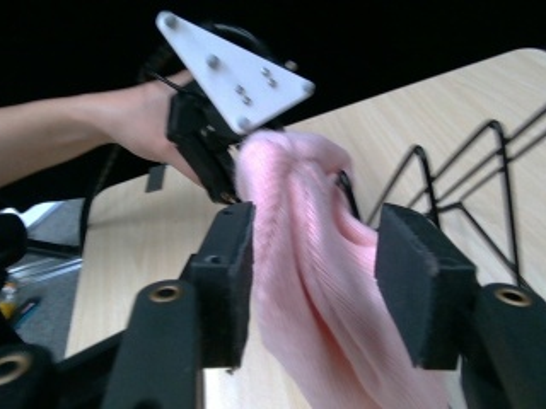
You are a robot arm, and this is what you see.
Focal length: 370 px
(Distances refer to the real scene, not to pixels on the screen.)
**Question:** I'm wondering how far the spot at pixel [333, 326] is from the spot at pixel [492, 45]. Tell me briefly.
**Answer:** Best guess: 55.8 inches.

**Question:** depth of the spot at pixel [413, 43] relative to the spot at pixel [425, 239], how much more
Tell me briefly.
**Answer:** Approximately 42.0 inches.

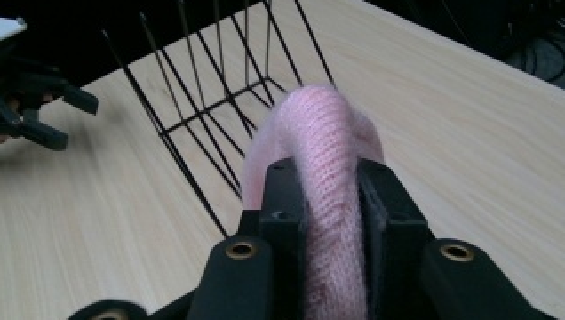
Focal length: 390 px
**Question:** I'm wondering how far the spot at pixel [2, 169] is from the spot at pixel [359, 319]. Tell me briefly.
**Answer:** Best guess: 21.7 inches.

**Question:** depth of the spot at pixel [420, 9] relative to the spot at pixel [333, 68], how much more
Tell me briefly.
**Answer:** Approximately 39.4 inches.

